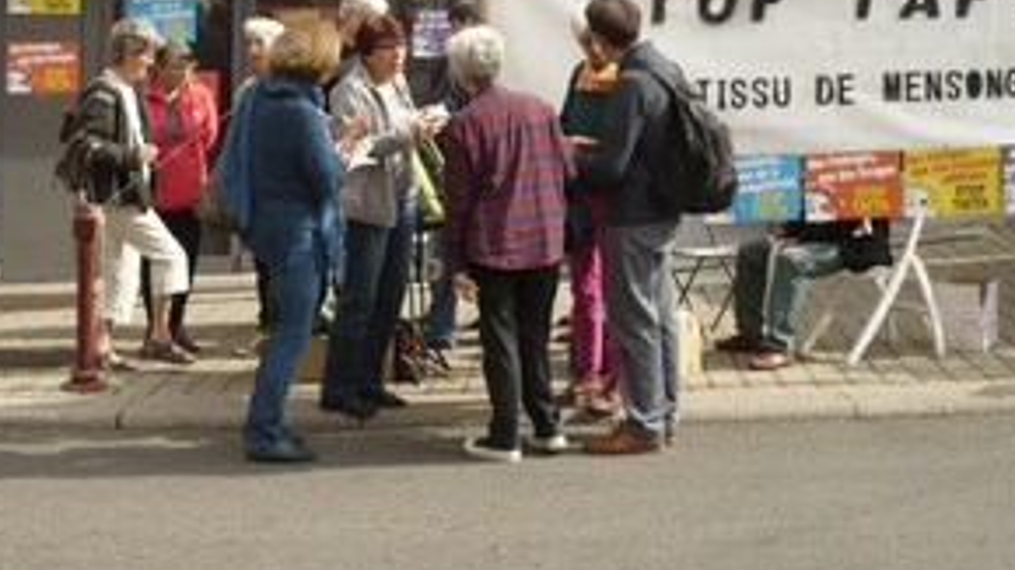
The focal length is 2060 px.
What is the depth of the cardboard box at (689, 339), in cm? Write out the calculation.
Endpoints: (682, 307), (686, 381)
True size ≈ 36.1 cm
Size in pixels = √((686 - 682)² + (381 - 307)²) = 74 px
Distance = focal length × true size / size in pixels = 2060 × 36.1 / 74 = 1004.9 cm
